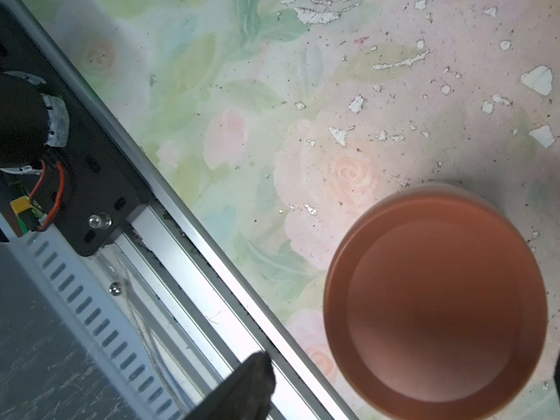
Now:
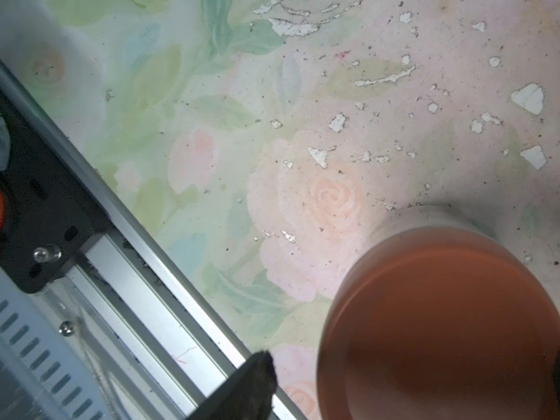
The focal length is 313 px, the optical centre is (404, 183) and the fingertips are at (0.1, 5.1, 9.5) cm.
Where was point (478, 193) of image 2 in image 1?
[488, 171]
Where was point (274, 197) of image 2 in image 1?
[298, 173]
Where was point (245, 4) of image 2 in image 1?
out of view
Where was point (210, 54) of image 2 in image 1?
[242, 41]
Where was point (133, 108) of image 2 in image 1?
[173, 91]
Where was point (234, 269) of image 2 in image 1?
[261, 239]
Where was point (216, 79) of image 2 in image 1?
[246, 64]
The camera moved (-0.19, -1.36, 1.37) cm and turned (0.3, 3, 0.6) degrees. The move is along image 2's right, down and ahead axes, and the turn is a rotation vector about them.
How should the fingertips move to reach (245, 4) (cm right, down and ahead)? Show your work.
Match in image 1: out of view, so can't triangulate
Depth by eye ~ 21.0 cm
Right of the camera ~ -10.7 cm
Down from the camera ~ -11.3 cm
From the fingertips = (right, down, depth) - fingertips = (-10.7, -11.3, 21.0) - (0.1, 5.1, 9.5) = (-10.8, -16.4, 11.5) cm
Would the fingertips close on that exact spot? no
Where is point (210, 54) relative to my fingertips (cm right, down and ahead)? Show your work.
Match in image 1: (242, 41)
Lens distortion: small, but non-square pixels can throw off triangulation
Depth by eye ~ 21.2 cm
Right of the camera ~ -13.2 cm
Down from the camera ~ -8.2 cm
From the fingertips = (right, down, depth) - fingertips = (-13.2, -8.2, 21.2) - (0.1, 5.1, 9.5) = (-13.3, -13.3, 11.7) cm
Would the fingertips close on that exact spot? no
